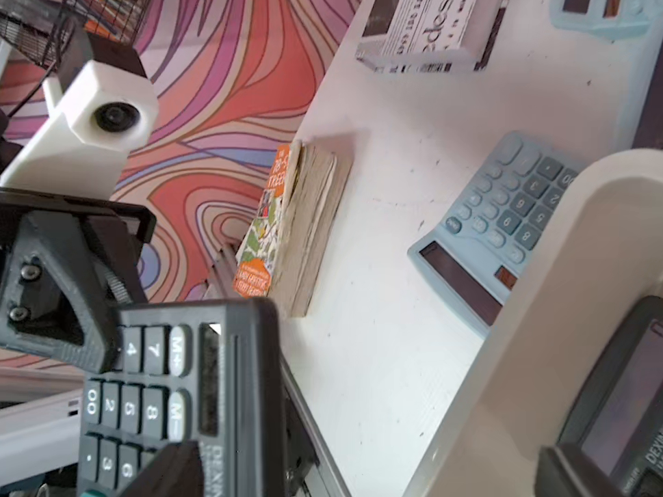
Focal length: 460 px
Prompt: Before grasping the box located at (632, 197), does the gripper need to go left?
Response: No

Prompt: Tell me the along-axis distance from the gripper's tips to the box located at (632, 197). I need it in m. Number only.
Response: 0.121

